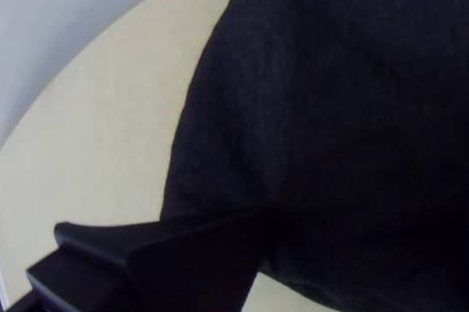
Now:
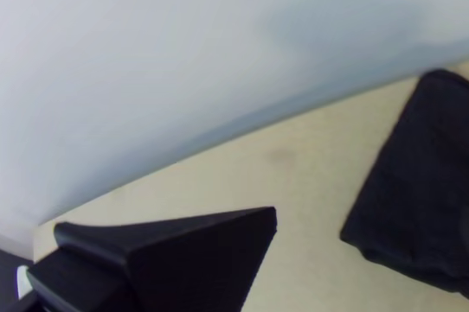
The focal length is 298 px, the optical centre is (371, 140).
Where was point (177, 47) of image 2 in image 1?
out of view
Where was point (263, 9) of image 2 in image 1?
out of view
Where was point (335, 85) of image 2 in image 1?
out of view
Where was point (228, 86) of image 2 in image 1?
out of view
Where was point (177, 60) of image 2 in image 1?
out of view
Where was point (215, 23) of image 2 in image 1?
out of view
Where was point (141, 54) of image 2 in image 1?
out of view
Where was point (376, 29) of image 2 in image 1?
out of view
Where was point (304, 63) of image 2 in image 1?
out of view
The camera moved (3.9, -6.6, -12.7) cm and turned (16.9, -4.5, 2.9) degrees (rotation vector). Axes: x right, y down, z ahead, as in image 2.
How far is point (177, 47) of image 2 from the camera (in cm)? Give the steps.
In image 1: out of view, so can't triangulate
Estimated depth ~ 23.6 cm
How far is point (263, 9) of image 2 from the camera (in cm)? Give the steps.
In image 1: out of view, so can't triangulate
Estimated depth ~ 24.2 cm
